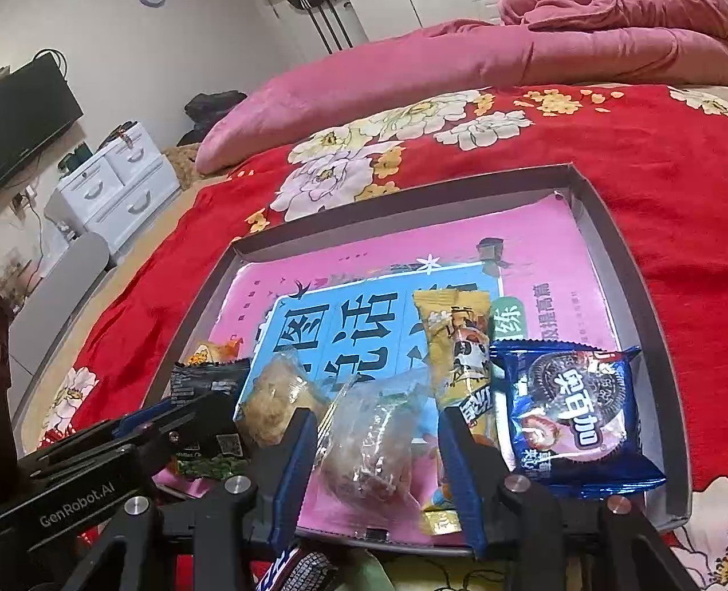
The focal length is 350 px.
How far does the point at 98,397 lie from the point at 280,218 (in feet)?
0.92

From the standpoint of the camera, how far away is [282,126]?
0.61 m

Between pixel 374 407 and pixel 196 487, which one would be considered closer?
pixel 374 407

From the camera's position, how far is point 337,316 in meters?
0.23

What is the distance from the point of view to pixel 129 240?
127.4 cm

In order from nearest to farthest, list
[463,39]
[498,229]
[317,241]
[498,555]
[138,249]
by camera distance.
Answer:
[498,555], [498,229], [317,241], [463,39], [138,249]

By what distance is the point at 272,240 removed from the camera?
1.020 feet

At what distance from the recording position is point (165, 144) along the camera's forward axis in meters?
1.78

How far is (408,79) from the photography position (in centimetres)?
50.4

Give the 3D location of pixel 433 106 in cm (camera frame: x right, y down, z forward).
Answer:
(9.3, -26.6, 43.5)

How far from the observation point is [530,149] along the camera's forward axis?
0.26 m

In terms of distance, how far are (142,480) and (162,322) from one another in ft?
0.88

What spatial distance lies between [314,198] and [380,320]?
0.712ft

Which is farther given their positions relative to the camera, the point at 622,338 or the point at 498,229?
the point at 498,229

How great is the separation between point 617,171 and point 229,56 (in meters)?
2.97

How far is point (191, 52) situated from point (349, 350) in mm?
2745

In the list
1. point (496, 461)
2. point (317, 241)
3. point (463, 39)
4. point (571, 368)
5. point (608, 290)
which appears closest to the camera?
point (496, 461)

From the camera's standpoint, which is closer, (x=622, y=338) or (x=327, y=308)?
(x=622, y=338)

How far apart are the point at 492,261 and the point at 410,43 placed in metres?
0.59

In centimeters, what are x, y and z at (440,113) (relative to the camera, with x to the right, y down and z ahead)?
(9.5, -23.6, 40.1)

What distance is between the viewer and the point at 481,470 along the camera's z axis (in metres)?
0.08

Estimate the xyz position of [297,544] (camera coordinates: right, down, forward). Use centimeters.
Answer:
(-3.0, 10.5, 12.0)

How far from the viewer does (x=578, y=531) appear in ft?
0.18
